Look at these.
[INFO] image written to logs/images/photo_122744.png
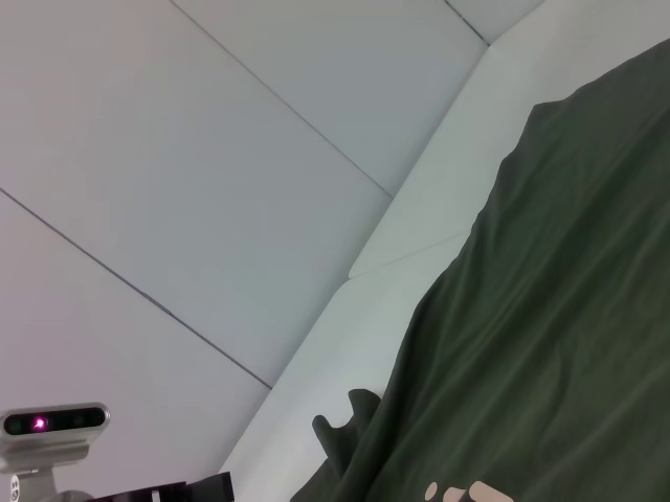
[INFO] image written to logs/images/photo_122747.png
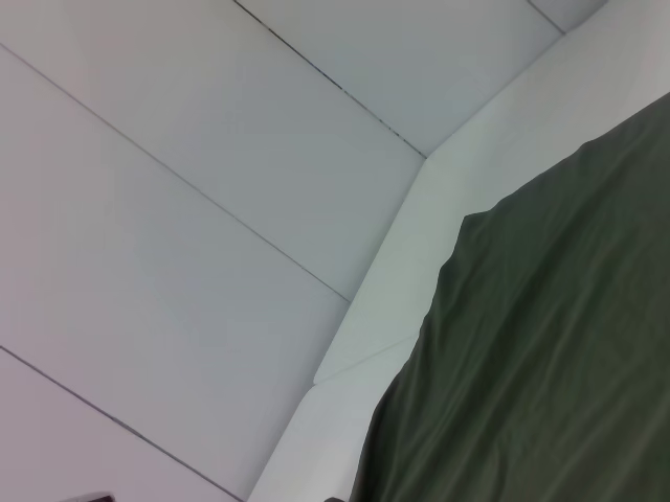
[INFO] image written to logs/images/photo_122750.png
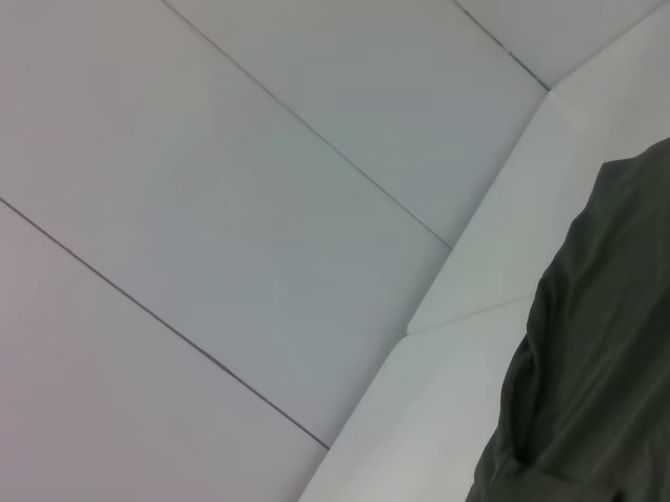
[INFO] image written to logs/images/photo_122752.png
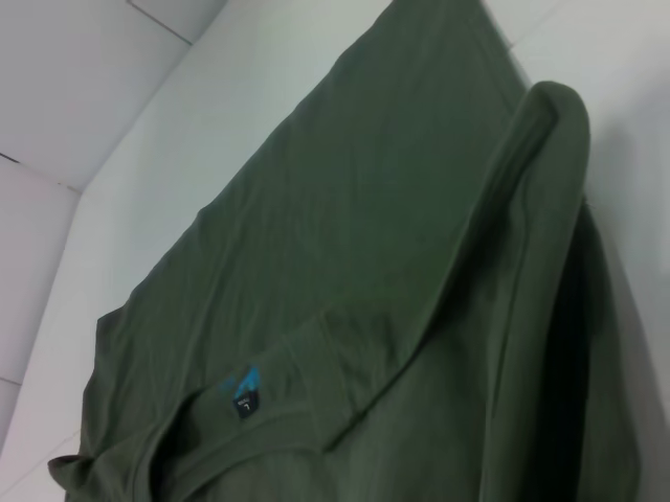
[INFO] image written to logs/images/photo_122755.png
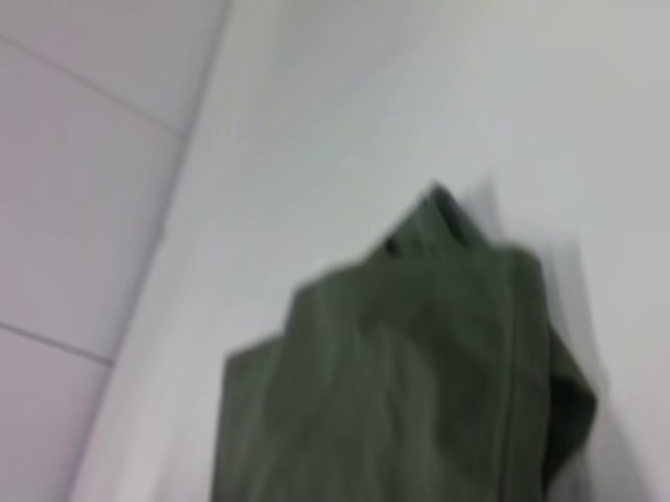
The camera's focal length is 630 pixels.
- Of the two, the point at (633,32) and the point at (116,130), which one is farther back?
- The point at (116,130)
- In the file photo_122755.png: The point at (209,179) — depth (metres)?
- Approx. 0.913 meters
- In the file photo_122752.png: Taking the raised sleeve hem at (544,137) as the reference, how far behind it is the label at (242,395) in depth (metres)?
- Approx. 0.121 meters
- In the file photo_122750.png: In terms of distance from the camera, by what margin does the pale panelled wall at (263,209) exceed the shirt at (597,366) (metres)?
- Approx. 0.478 meters
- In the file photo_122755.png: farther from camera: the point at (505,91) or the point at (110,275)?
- The point at (110,275)
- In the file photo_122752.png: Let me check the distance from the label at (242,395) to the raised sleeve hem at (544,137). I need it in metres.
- Approx. 0.239 meters
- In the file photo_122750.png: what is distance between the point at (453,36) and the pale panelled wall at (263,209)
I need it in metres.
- Approx. 0.462 meters
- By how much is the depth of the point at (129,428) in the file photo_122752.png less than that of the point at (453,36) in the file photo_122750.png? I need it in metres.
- 0.575 meters
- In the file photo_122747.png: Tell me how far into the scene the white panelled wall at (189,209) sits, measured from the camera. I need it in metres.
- Approx. 1.065 meters
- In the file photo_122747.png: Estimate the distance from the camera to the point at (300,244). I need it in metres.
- Approx. 1.129 meters
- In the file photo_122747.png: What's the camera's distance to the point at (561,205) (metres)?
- Approx. 0.621 meters
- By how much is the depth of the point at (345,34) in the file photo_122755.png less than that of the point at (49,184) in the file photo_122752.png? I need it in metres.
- 0.441 meters
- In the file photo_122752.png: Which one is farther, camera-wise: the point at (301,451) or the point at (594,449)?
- The point at (301,451)
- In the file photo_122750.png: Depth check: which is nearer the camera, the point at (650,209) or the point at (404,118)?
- The point at (650,209)
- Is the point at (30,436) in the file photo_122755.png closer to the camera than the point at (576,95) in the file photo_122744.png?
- No
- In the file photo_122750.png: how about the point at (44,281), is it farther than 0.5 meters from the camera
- Yes
